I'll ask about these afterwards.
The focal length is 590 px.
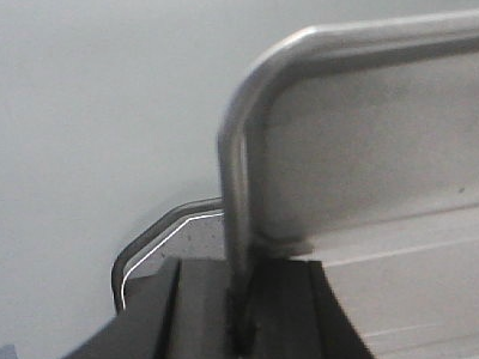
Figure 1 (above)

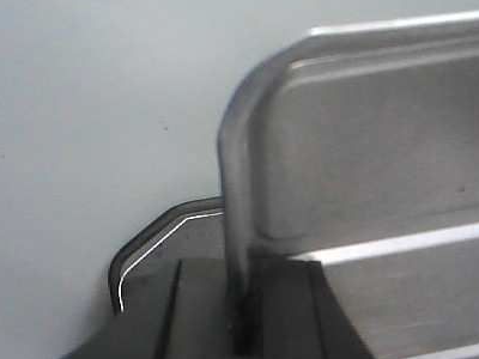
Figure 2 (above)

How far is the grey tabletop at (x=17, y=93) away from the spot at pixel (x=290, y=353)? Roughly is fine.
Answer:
91 cm
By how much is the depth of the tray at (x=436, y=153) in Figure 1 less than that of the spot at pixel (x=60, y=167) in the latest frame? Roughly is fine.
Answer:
82 cm
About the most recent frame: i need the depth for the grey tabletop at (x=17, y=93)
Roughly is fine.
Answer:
91 cm
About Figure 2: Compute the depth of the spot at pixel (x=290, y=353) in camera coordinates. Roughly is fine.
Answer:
9 cm
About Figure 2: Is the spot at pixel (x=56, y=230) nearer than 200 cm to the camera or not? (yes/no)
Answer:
yes
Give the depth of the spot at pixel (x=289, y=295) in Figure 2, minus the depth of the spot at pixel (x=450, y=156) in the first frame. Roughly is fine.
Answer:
-4 cm
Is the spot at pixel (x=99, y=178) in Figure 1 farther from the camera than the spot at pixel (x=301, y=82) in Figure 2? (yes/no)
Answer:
yes
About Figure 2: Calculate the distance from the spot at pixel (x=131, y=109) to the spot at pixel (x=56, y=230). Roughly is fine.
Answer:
23 cm
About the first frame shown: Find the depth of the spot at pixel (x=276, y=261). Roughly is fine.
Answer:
11 cm
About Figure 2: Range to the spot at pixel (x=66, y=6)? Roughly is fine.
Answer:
90 cm
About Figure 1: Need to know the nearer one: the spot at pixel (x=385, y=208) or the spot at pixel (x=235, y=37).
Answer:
the spot at pixel (x=385, y=208)
